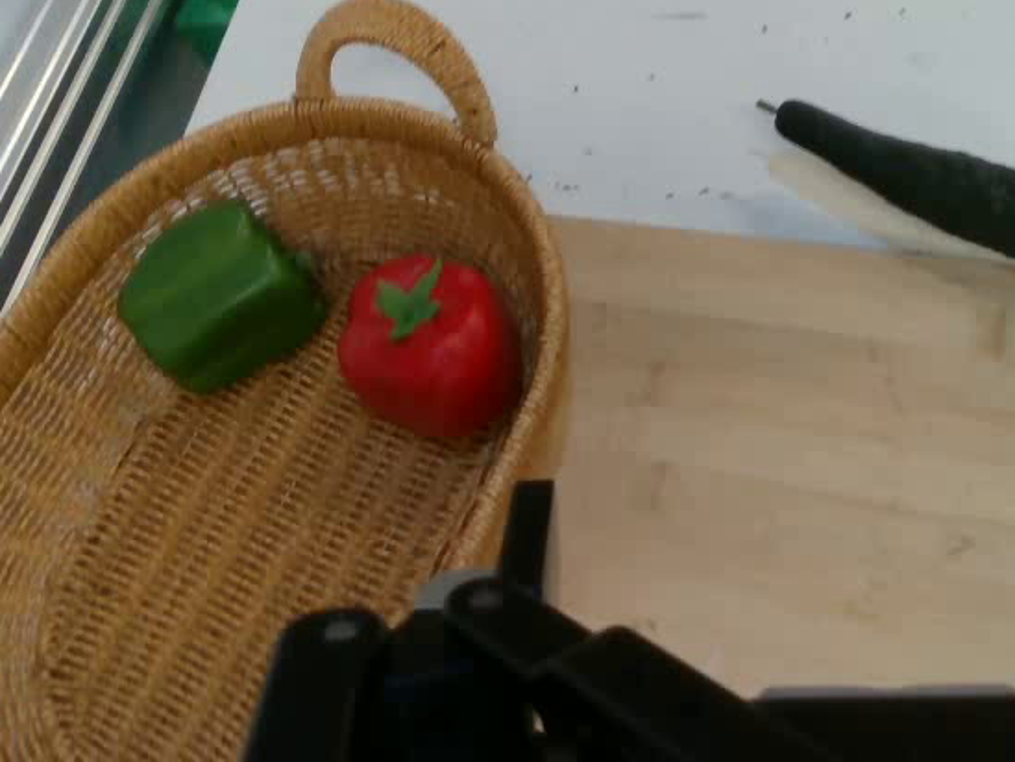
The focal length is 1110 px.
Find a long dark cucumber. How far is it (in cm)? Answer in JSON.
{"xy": [1001, 198], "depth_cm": 47.9}
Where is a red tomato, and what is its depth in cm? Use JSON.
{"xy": [429, 346], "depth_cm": 47.2}
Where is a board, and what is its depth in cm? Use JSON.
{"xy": [794, 409], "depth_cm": 49.4}
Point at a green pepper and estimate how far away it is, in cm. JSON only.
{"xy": [219, 296], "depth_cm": 51.0}
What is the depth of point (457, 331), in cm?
47.4
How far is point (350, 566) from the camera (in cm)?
50.2
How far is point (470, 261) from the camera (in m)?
0.546
